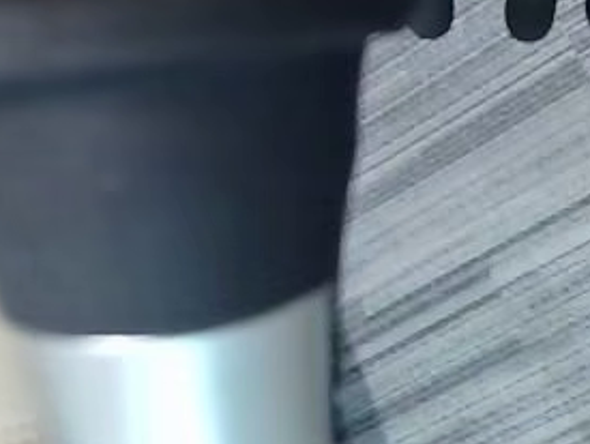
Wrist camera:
Question: Report the depth value at point (365,121). In inches, please. Roughly is fine. Spell it out.
Answer: Twenty-seven inches

Question: the depth at point (434,164) (inches)? Roughly is fine. Spell it out.
Answer: Twenty-five inches

Question: distance camera point (515,151)
In inches, please. Roughly is fine. Spell it out.
Answer: Twenty-three inches

Question: I want to know how far point (168,393) is from the camera. In inches, please. Roughly is fine. Spell it out.
Answer: Three inches

Question: Find the depth of point (573,106). In inches, please. Roughly is fine. Spell it out.
Answer: Twenty-two inches

Question: In this photo, does point (234,312) lie less than 4.5 inches from the point the shot was taken from? (yes/no)
Answer: Yes

Question: How far does point (434,164) sit from point (234,312) (inches)? Roughly is fine. Spell it out.
Answer: Twenty-three inches

